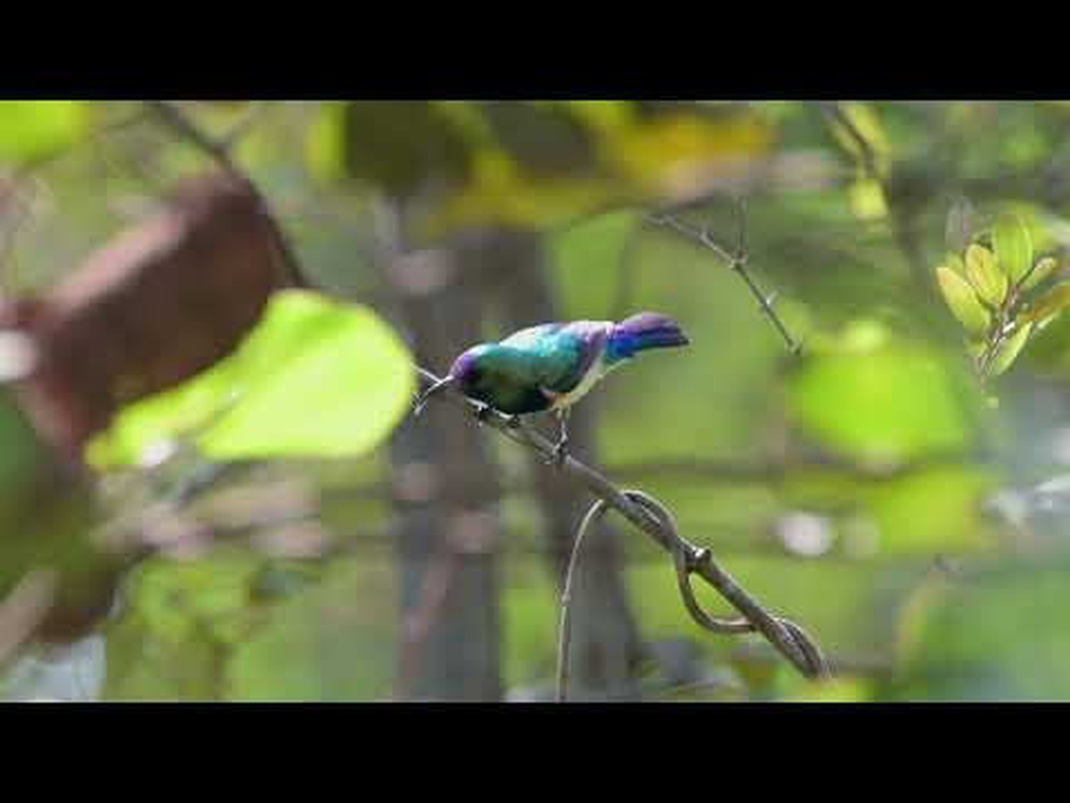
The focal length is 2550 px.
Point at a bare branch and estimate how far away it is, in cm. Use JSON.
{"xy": [665, 538], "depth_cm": 87.9}
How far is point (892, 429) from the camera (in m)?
1.242
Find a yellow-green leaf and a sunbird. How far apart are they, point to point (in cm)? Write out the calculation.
Yellow-green leaf: at (1013, 246), depth ≈ 93.5 cm
Sunbird: at (553, 366), depth ≈ 89.4 cm
Difference in the image plane ≈ 17.4 cm
Depth difference = 93.5 − 89.4 = 4.1 cm
Total distance = √(difference in the image plane² + depth difference²) = √(17.4² + 4.1²) = 17.9 cm
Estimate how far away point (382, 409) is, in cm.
99.8
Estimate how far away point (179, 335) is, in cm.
107.9
